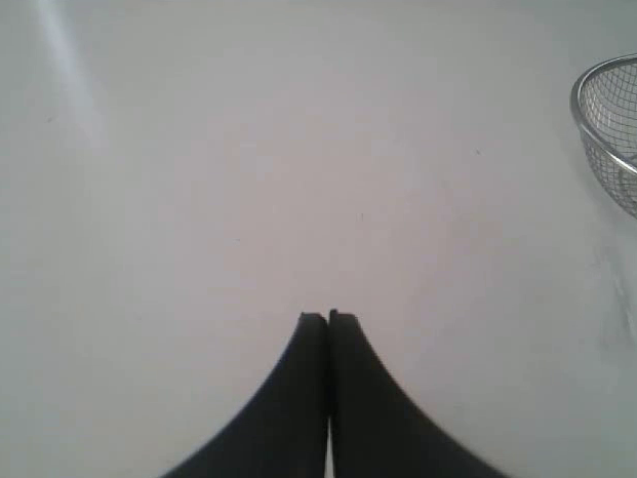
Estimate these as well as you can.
hey which is further back, the spot at (x=33, y=344) or the spot at (x=434, y=194)
the spot at (x=434, y=194)

hey which is further back, the spot at (x=488, y=199) or the spot at (x=324, y=309)
the spot at (x=488, y=199)

hey which is further back, the spot at (x=469, y=425) or the spot at (x=381, y=373)
the spot at (x=469, y=425)

